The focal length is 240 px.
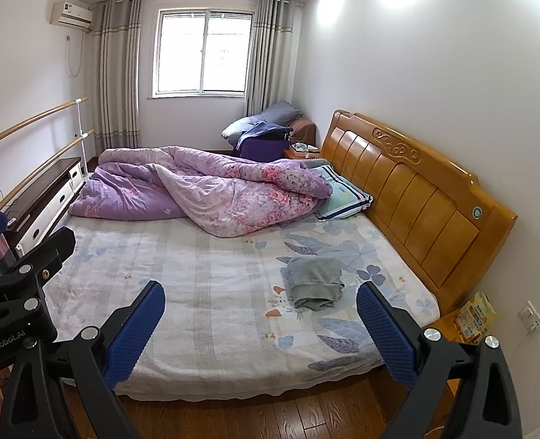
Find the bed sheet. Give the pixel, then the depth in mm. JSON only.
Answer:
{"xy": [204, 271], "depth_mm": 1064}

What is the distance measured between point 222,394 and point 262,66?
3.705 m

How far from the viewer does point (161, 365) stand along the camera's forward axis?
66.1 cm

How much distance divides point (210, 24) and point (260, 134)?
6.823ft

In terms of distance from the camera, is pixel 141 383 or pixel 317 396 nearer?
pixel 141 383

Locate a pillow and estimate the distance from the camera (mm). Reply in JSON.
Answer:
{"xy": [344, 196], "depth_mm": 1654}

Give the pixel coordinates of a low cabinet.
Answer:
[46, 200]

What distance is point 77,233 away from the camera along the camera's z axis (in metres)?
1.077

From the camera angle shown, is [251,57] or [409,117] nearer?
[409,117]

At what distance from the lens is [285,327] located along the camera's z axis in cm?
88.1

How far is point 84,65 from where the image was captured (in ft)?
7.290

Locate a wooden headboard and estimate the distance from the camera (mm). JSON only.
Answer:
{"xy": [417, 192], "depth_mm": 1220}

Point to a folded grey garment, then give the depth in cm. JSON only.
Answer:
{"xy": [314, 280], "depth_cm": 101.5}

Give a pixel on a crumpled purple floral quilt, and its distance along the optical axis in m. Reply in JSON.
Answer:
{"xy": [204, 188], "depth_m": 1.401}

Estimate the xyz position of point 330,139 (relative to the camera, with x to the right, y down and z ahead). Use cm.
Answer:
(58.5, -76.0, 218.9)

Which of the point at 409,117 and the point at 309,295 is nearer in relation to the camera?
the point at 309,295

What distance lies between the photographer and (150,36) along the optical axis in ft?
8.023

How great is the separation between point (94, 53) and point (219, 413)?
4263 mm

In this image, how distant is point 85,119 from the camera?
8.606 ft

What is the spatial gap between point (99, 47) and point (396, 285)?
430.8cm

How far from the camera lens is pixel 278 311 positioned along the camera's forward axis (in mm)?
944

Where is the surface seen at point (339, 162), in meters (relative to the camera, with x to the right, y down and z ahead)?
(0.608, -0.496, 2.014)

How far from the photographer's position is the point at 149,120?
312.0 centimetres
